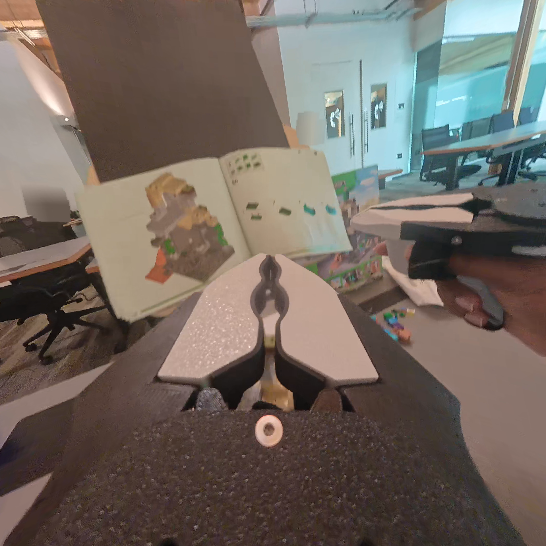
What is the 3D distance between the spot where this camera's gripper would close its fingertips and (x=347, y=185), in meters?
0.41

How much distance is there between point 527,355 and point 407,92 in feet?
21.55

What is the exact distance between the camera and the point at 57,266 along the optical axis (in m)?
1.28

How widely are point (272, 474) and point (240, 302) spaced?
5.5 cm

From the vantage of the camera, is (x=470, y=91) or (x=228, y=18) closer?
(x=228, y=18)

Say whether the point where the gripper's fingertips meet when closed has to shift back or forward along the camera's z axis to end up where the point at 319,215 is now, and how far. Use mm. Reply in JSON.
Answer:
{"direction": "forward", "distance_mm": 228}

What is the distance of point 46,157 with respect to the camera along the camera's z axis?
10.722ft

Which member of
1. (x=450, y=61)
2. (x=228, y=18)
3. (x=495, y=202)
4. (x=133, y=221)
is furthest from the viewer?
(x=450, y=61)

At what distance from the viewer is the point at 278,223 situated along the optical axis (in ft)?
1.09

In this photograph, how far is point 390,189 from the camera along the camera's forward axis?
4.65 m

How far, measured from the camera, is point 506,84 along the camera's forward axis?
3.64 metres

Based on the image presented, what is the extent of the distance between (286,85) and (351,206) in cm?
480.8

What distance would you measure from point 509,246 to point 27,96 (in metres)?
5.01

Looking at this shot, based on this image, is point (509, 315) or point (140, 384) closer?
point (140, 384)

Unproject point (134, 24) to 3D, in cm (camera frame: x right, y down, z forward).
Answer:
(-20.3, -36.7, 33.7)

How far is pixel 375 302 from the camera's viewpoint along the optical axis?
1.658ft

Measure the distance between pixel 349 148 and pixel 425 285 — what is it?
5.39 m

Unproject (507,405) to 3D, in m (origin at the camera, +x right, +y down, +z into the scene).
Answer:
(0.288, 0.162, 0.281)

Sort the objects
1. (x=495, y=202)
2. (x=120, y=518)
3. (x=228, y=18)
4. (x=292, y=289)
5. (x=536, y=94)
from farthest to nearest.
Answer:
(x=536, y=94)
(x=228, y=18)
(x=495, y=202)
(x=292, y=289)
(x=120, y=518)

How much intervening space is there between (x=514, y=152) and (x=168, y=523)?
4.37 m

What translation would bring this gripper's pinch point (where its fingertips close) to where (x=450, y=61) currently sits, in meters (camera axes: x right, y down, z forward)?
(3.410, -4.049, 4.253)

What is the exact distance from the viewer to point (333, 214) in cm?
39.0

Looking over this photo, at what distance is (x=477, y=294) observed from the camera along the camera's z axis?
177 millimetres

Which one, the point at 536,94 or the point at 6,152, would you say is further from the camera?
the point at 536,94

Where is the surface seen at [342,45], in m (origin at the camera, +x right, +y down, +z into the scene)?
(1.255, -4.117, 4.153)

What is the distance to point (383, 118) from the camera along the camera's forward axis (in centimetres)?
496.2

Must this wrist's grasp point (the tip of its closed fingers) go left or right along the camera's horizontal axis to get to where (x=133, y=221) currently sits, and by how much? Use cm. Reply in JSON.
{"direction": "left", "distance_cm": 18.7}
